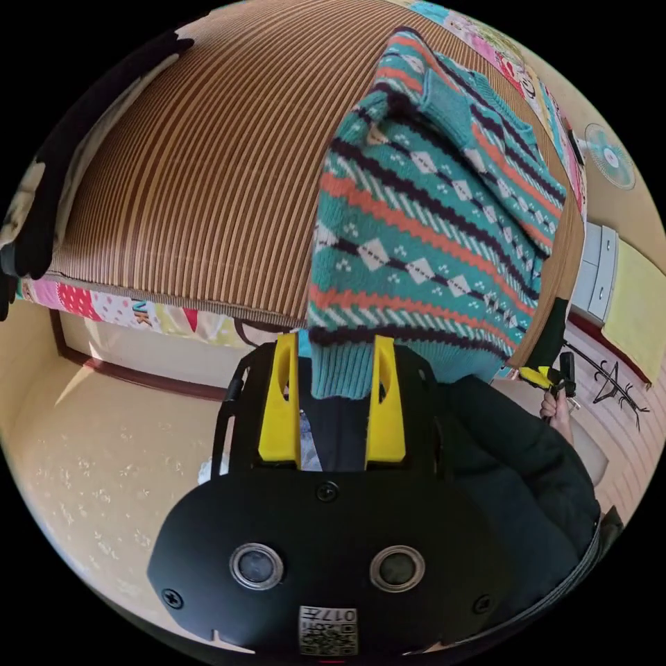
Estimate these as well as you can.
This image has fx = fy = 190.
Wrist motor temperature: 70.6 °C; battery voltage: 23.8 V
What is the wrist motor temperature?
The wrist motor temperature is 70.6 °C.
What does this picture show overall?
A fisheye view from a black gripper with yellow jaws shows a teal patterned sweater lying on a bed with a striped brown mat, with a fan and a white drawer unit in the background.
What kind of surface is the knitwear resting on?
It is resting on a bed covered with a brown striped mat.
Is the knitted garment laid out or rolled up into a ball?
It is laid out.
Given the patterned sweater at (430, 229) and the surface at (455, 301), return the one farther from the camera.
The surface at (455, 301).
